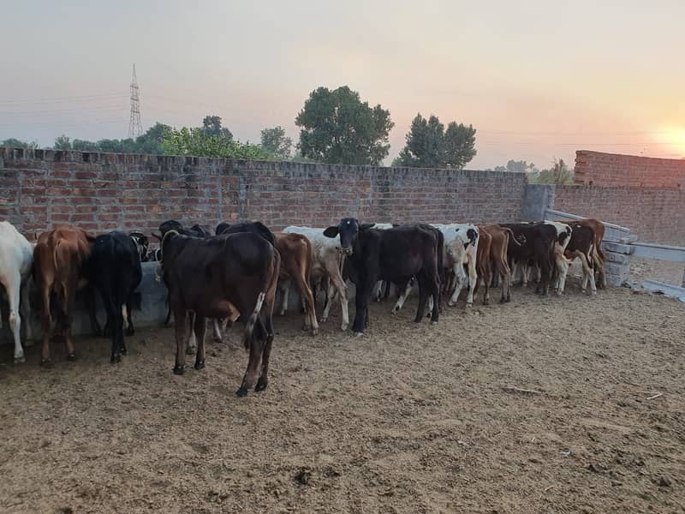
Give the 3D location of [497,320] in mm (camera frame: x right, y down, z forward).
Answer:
(2367, 972, 7184)

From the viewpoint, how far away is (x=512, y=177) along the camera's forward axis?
1273 centimetres

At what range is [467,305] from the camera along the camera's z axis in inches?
311

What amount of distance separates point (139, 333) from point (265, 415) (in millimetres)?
2764

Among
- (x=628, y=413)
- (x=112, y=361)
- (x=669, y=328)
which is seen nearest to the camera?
(x=628, y=413)

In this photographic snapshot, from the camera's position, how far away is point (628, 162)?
17.3 meters

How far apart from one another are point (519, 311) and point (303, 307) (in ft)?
11.7

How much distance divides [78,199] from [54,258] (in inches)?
95.0

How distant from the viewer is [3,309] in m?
5.36

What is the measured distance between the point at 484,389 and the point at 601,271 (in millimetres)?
6367

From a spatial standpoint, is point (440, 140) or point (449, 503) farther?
point (440, 140)

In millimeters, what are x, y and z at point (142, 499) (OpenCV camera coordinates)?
(-1227, 1490, 2895)

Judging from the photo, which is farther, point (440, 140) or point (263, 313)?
point (440, 140)

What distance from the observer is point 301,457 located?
11.2ft

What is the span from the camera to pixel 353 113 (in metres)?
29.5

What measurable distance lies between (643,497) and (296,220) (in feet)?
23.6

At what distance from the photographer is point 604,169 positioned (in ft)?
53.9

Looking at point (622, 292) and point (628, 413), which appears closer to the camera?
point (628, 413)

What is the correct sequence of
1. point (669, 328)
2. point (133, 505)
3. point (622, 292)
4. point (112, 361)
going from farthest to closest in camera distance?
point (622, 292), point (669, 328), point (112, 361), point (133, 505)

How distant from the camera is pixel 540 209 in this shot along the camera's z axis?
504 inches

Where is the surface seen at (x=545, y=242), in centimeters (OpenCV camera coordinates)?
(381, -26, 883)

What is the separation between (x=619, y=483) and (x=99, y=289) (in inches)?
200

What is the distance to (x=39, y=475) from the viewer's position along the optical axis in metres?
3.14
